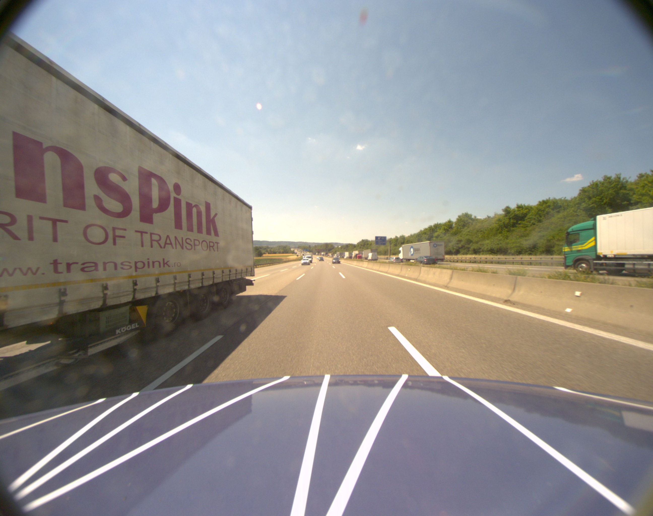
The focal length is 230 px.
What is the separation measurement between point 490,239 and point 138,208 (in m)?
63.3

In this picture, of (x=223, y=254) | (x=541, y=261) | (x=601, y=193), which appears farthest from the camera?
(x=601, y=193)

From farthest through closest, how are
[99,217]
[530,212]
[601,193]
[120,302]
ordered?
1. [530,212]
2. [601,193]
3. [120,302]
4. [99,217]

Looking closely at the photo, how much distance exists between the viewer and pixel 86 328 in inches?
139

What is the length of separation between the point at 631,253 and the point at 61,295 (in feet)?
78.2

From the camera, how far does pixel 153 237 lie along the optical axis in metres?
4.41

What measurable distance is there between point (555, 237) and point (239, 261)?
48729 mm

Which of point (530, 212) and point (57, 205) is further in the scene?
point (530, 212)

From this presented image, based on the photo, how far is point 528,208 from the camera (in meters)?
49.7

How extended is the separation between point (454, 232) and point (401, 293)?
236 ft

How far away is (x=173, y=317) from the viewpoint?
16.6 ft

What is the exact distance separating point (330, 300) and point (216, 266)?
13.9 feet

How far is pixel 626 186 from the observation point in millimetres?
36600

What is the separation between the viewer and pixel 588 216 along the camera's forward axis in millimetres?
37255

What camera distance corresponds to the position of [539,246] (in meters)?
38.3

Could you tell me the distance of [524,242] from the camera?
41.6 metres

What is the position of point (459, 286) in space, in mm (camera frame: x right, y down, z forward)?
(5570, 1099, 9660)

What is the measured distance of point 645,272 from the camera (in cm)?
1304

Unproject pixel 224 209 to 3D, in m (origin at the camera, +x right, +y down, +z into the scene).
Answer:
(-3.40, -1.69, 7.58)

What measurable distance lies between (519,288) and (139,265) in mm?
9419

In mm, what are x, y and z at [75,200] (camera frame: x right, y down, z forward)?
(-3343, -792, 3041)

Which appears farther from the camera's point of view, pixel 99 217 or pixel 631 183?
pixel 631 183

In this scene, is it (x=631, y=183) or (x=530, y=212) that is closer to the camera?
(x=631, y=183)
